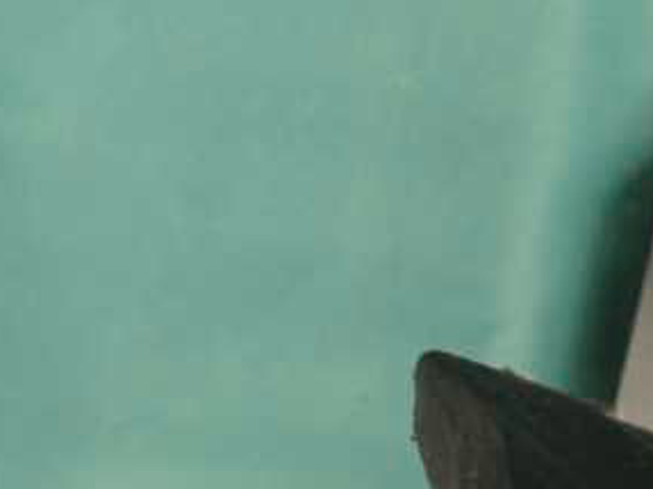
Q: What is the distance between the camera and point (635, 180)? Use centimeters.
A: 40.7
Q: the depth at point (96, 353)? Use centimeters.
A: 41.7
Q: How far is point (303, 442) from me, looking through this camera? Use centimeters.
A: 43.0
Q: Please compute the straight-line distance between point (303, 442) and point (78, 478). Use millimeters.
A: 68
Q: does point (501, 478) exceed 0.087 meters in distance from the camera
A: yes
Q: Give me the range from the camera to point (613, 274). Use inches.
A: 16.4
